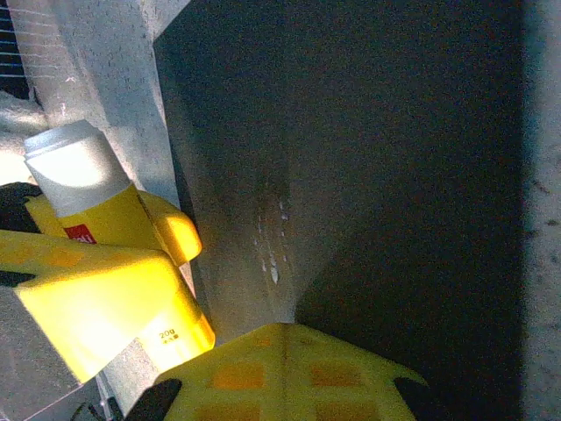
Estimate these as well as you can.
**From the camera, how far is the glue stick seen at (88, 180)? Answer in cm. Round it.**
10 centimetres

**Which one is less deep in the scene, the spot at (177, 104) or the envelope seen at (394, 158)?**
The envelope seen at (394, 158)

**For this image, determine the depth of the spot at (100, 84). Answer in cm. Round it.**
21 centimetres

